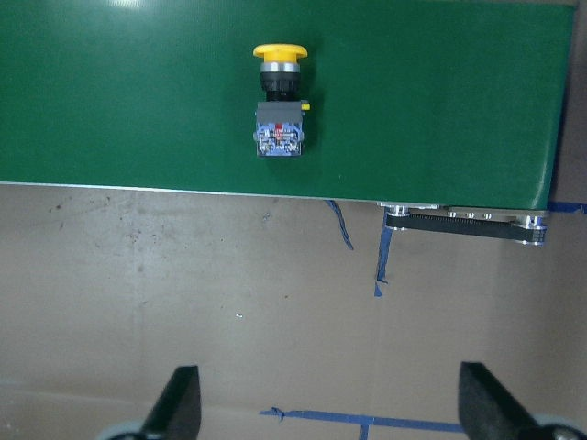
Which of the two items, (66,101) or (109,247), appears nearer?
(66,101)

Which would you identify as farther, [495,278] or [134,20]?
[495,278]

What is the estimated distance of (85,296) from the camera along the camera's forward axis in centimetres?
44.6

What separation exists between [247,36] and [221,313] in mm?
267

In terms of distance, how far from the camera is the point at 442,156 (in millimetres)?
330

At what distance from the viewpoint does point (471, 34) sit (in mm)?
314

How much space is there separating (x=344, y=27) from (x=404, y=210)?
0.153 meters

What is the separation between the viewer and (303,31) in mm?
321

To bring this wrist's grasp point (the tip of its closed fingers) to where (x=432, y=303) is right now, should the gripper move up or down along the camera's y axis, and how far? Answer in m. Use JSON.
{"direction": "down", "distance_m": 0.026}

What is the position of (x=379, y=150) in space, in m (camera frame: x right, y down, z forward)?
(0.065, -0.054, 0.332)

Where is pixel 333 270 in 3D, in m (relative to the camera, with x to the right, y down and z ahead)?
(0.038, 0.051, 0.426)

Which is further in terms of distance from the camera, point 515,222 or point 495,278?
point 495,278

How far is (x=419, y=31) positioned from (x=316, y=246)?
20.9 centimetres

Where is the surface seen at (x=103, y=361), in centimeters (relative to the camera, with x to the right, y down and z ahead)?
(-20.7, 15.2, 45.8)

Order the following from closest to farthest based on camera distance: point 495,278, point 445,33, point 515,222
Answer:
point 445,33 → point 515,222 → point 495,278

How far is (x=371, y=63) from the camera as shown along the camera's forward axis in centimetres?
32.2

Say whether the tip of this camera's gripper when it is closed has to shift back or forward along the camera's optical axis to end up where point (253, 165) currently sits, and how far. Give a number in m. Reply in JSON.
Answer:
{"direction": "forward", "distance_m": 0.180}

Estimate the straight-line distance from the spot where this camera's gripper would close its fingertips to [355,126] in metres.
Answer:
0.217

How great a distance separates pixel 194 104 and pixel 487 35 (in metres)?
0.226

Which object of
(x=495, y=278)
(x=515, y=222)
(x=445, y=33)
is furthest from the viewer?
(x=495, y=278)

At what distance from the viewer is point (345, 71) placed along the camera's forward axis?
324 mm

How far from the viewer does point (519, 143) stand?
326 millimetres

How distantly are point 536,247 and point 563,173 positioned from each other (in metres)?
0.074

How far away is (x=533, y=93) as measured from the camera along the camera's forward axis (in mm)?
319

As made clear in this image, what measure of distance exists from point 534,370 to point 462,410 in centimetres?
35.7

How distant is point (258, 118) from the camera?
30.9 centimetres

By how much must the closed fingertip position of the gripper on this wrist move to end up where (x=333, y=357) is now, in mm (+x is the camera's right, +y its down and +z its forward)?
(28, 85, 282)
